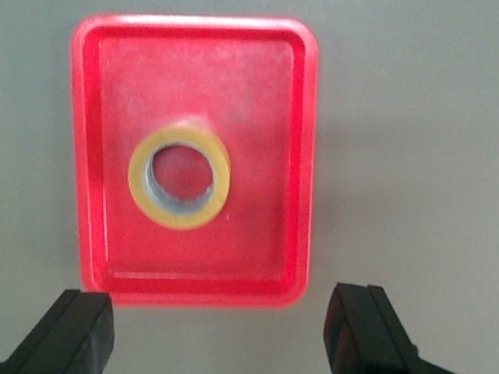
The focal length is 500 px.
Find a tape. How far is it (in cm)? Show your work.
Pixel: (143, 183)
Edges: (179, 123), (179, 230)
Size in the image = 230 - 123 = 107 px
Actual size ≈ 11.9 cm
Depth = focal length × actual size / size in the image = 500 × 11.9 / 107 = 55.6 cm
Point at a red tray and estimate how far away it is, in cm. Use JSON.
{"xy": [264, 87], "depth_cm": 56.8}
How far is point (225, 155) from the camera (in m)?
0.56
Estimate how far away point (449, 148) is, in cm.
58.4
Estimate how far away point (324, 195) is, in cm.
59.5
